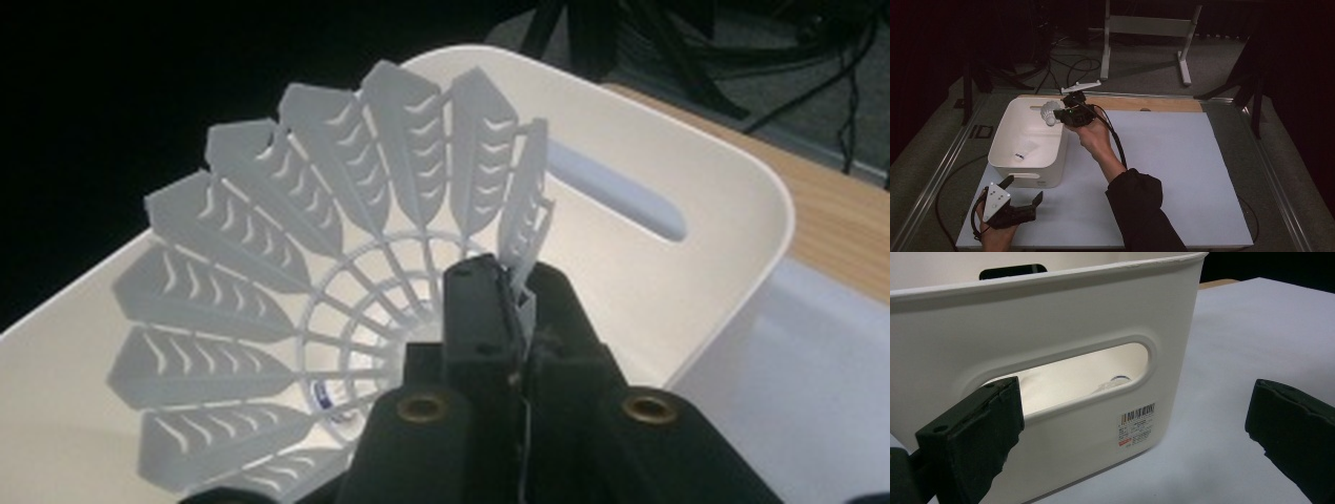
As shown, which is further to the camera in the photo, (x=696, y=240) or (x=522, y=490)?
(x=696, y=240)

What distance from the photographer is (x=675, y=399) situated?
0.07 metres

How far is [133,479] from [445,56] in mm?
237

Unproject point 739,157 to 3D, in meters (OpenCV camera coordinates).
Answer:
(0.097, -0.031, 0.210)

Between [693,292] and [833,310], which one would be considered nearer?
[693,292]

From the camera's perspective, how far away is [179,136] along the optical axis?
3.805 ft

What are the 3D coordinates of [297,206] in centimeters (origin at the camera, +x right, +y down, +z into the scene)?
(-3.9, -1.2, 16.6)

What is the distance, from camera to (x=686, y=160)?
0.23 meters

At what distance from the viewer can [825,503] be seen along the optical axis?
26.7cm

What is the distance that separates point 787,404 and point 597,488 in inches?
10.68

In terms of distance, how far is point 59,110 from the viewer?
1.01 m

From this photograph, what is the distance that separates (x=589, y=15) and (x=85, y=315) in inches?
53.40

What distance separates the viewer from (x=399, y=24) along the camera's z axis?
4.331 feet

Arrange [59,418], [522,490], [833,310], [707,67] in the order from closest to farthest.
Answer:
[522,490] → [59,418] → [833,310] → [707,67]

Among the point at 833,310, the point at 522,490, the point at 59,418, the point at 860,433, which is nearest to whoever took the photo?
the point at 522,490

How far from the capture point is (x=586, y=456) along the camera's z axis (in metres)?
0.08

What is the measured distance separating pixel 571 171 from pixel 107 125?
1.01 m

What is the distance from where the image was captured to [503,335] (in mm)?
86

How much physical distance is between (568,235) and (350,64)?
1085 mm

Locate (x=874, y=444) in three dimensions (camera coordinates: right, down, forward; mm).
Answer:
(192, 87, 278)

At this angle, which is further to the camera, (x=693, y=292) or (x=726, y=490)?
(x=693, y=292)

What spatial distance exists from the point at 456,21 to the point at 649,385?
1235 mm

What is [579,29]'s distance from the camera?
142.3 centimetres
